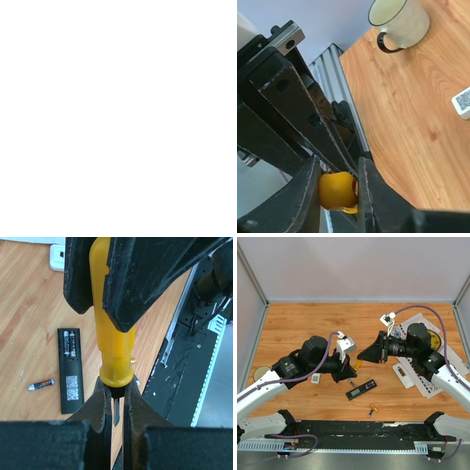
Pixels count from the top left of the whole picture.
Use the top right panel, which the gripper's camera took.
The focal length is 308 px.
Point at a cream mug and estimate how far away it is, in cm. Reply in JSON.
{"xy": [400, 13], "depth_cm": 52.7}
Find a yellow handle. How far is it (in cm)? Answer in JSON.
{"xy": [337, 191], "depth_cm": 12.3}
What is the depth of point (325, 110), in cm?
23.6
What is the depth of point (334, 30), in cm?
77.5
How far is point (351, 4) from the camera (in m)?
0.727
